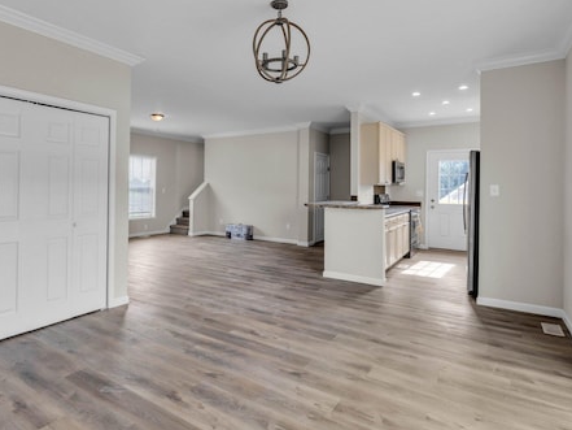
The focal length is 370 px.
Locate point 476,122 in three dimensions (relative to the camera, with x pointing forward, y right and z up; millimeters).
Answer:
(7592, 3636, 1814)

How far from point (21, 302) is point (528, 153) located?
5066 mm

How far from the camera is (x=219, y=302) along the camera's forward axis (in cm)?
416

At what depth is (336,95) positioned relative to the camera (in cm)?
565

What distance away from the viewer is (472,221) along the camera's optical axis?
15.6 feet

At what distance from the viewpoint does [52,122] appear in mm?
3101

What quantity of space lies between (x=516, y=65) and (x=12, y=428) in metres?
5.23

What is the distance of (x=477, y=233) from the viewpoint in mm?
4729

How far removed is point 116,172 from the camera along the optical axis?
3706 millimetres

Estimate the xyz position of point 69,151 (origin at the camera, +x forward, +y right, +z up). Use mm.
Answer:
(3250, -2036, 597)

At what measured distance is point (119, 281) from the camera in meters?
3.86

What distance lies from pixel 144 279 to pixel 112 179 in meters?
1.79

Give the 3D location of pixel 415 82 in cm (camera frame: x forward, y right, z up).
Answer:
(504, 168, 176)

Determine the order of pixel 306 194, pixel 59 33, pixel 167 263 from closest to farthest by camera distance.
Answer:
pixel 59 33 → pixel 167 263 → pixel 306 194

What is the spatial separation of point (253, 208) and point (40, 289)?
20.0ft

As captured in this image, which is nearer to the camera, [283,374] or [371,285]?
[283,374]

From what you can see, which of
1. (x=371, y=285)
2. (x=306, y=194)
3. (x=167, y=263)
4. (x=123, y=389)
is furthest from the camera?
(x=306, y=194)

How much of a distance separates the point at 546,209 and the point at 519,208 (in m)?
0.22

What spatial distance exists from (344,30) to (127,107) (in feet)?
7.58

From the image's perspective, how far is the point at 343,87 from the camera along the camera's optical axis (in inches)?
206

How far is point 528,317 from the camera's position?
409 cm

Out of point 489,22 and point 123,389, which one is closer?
point 123,389

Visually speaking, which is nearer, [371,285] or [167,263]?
[371,285]
